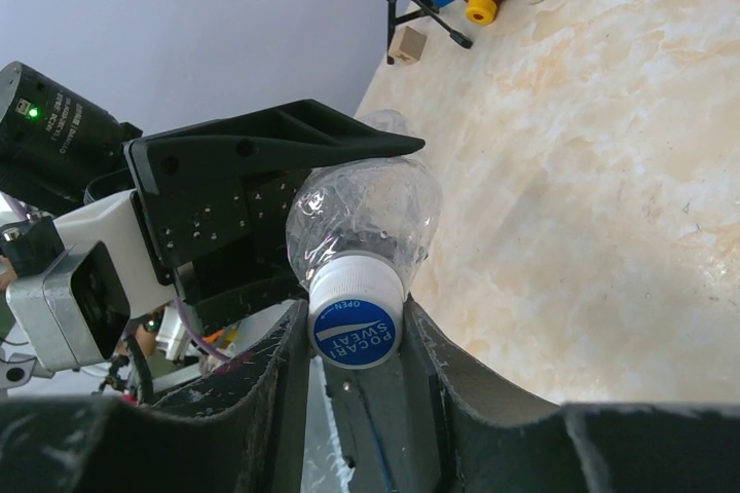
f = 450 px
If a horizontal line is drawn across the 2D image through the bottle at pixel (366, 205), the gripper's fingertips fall below it.
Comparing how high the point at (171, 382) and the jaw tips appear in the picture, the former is lower.
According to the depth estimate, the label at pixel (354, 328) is 5.2 inches from the camera.
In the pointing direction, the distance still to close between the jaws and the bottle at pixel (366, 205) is 1.7 inches.
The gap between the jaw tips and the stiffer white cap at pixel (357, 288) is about 0.8 inches.
